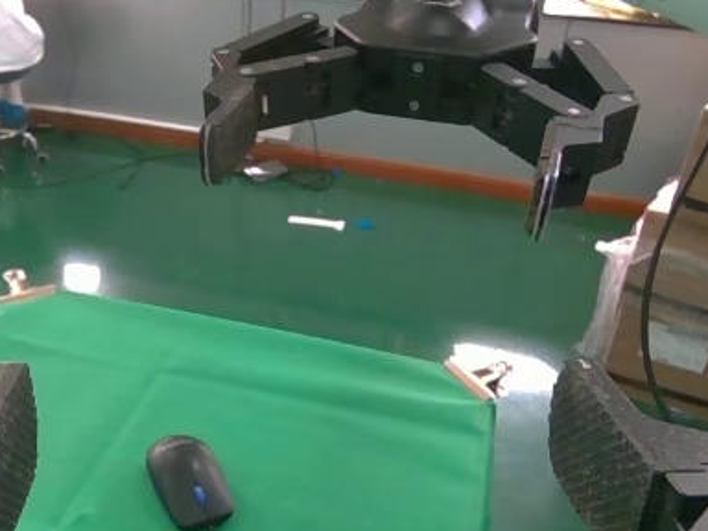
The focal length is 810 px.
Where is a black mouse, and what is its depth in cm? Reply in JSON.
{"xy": [192, 480], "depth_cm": 67.0}
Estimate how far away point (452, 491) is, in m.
0.72
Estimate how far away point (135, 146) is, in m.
3.56
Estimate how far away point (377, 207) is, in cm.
319.4
